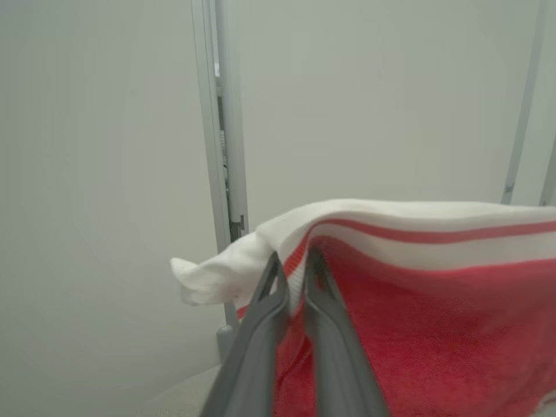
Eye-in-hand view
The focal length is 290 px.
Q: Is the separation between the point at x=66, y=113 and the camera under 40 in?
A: Yes
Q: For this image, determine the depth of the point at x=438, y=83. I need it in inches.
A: ~30.1 in
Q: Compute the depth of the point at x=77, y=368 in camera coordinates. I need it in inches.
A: ~20.6 in
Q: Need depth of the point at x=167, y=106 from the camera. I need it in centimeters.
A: ~51.6 cm
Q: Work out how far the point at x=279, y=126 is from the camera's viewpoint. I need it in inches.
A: ~23.9 in
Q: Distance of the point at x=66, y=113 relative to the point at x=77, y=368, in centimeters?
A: ~46.0 cm
